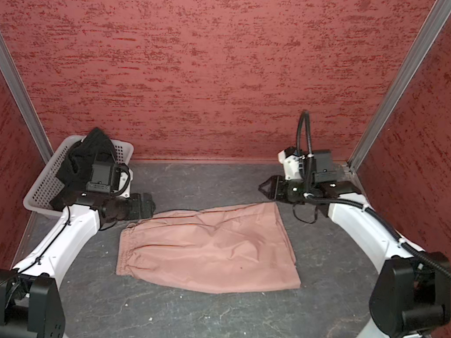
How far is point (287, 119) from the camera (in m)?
1.11
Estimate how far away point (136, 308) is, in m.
0.88
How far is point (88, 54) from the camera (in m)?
0.93
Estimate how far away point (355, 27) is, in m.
0.88
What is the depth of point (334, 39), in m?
0.90
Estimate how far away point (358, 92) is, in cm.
103.7
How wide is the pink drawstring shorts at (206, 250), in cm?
27.6
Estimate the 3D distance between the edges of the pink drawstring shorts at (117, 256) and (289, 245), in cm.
52.4
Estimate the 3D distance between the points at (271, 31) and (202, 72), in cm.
22.3
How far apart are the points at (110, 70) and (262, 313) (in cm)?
84.0
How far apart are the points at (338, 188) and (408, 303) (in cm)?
24.9
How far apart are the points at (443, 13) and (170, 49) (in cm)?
72.6
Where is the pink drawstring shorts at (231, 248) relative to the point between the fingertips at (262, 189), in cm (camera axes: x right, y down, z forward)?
-8.6, 17.7, 3.6
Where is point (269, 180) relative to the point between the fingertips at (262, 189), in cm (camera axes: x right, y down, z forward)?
0.2, -2.4, -6.9
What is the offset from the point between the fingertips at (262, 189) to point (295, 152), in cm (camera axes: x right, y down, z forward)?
6.4, -9.5, -9.0
